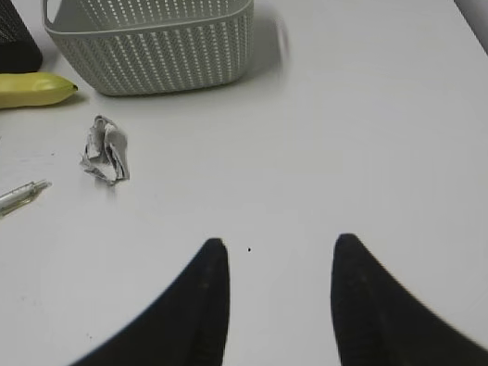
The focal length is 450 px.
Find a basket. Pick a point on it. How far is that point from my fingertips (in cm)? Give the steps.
Where the fingertips would meet: pixel (281, 273), depth ≈ 12.1 cm
Basket: pixel (153, 36), depth ≈ 42.2 cm
Ahead = object depth − fingertip depth = 42.2 − 12.1 = 30.1 cm
Right of the fingertips ≈ -12.1 cm
Down from the fingertips ≈ -15.6 cm
Total distance = √(ahead² + right² + down²) = √(30.1² + (-12.1)² + (-15.6)²) = 36.0 cm
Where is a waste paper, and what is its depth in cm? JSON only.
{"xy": [106, 147], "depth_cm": 43.1}
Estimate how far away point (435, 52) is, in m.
0.503
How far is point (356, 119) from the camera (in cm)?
45.1
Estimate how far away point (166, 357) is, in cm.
6.9
